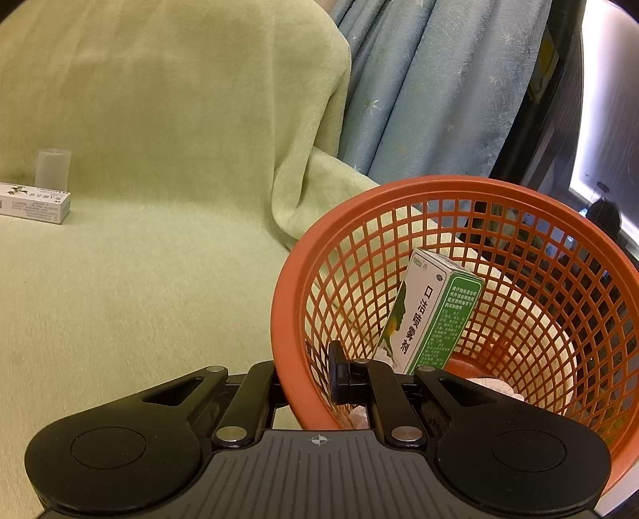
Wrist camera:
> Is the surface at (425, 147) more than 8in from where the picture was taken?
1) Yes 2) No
1)
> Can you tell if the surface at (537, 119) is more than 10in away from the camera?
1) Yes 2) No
1)
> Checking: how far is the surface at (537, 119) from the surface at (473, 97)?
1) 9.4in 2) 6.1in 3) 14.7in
1)
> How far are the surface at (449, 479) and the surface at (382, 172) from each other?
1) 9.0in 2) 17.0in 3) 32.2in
2)
